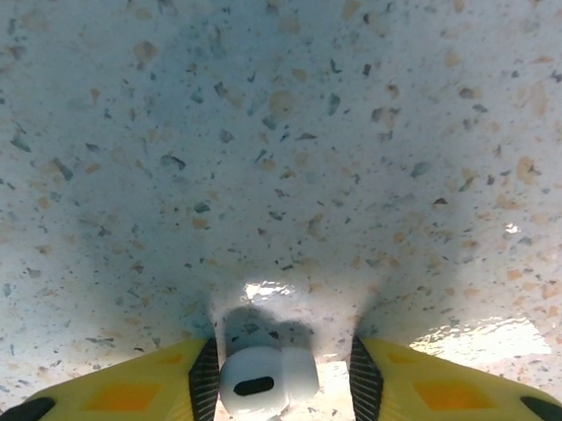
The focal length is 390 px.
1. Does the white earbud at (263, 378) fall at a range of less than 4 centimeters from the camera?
Nope.
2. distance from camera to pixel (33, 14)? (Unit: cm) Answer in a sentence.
The range from the camera to pixel (33, 14) is 6.3 centimeters.
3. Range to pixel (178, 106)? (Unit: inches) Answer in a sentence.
The camera sees pixel (178, 106) at a depth of 2.7 inches.
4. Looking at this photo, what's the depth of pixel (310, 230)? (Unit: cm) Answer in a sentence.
Pixel (310, 230) appears at a camera distance of 7.8 centimeters.
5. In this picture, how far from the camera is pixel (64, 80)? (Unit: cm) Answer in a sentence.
Pixel (64, 80) is at a depth of 6.7 centimeters.
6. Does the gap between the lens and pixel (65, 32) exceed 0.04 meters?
Yep.
